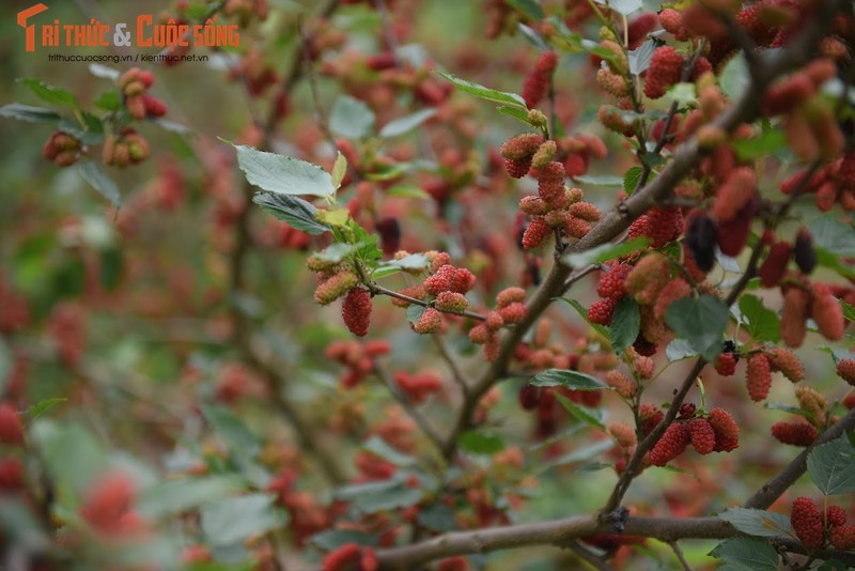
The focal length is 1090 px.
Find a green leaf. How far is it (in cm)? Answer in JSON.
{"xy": [185, 494], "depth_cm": 43.7}
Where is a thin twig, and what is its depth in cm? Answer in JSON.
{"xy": [418, 302], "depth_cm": 54.1}
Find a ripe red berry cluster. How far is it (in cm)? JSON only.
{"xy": [697, 435], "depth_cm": 52.8}
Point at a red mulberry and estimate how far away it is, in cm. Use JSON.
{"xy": [807, 523], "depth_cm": 53.6}
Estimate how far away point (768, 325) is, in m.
0.501
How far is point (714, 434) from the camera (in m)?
0.535
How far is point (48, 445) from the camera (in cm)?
42.7
